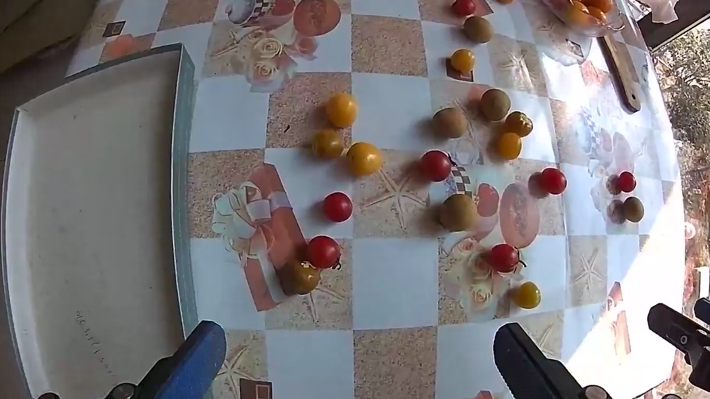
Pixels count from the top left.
From the viewpoint of someone looking back toward the camera, is the brown fruit @ 458,212 right of the red tomato @ 321,252? Return JSON. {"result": "no"}
Suppose a hand passes sideways just in front of the lens, blocking the brown fruit @ 458,212 earlier than the red tomato @ 321,252. From which side, right or left, did it enter? Return JSON. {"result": "right"}
